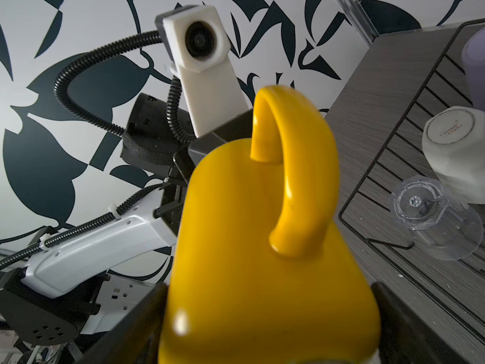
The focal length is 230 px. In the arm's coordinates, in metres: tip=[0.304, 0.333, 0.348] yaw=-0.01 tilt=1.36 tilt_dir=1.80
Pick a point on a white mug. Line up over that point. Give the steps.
White mug: at (471, 154)
Spot straight below the gripper: (273, 292)
Offset right in the image ≈ 0.099 m
Offset up in the image ≈ 0.144 m
Image right, in the arm's axes = (cos(yaw), sin(yaw)) = (cos(-0.01), sin(-0.01)) = (1.000, -0.010)
Image up, in the arm's axes = (-sin(yaw), cos(yaw)) = (0.010, 1.000)
Move = offset right * image right + offset up * image up = 0.099 * (1.000, -0.010) + 0.144 * (0.010, 1.000) = (0.100, 0.143) m
New position = tip + move = (0.304, 0.333) + (0.100, 0.143) = (0.404, 0.476) m
Length of the move = sqrt(0.100^2 + 0.143^2) = 0.174 m
Lined up to begin with (within 0.02 m)? 0.174 >= 0.02, so no
